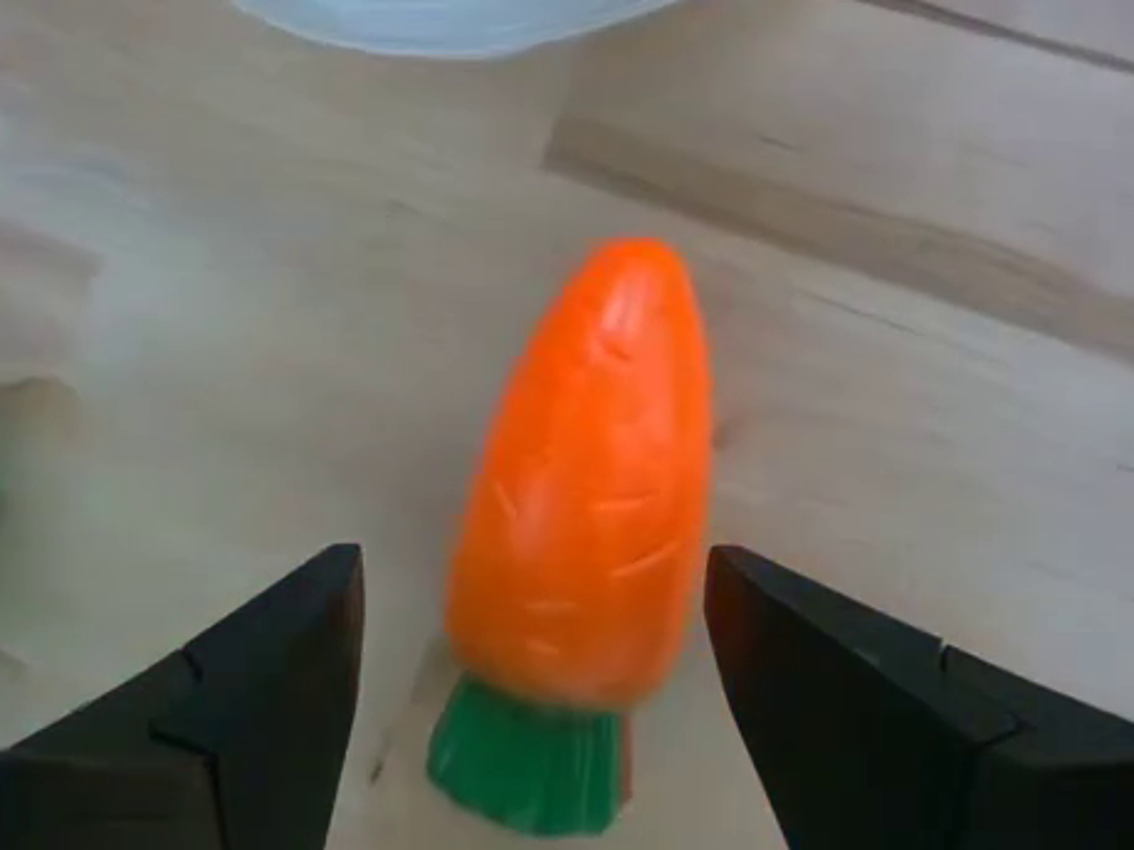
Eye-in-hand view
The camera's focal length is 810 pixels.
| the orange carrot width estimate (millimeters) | 33 |
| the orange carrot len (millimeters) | 86 |
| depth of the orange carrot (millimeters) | 102 |
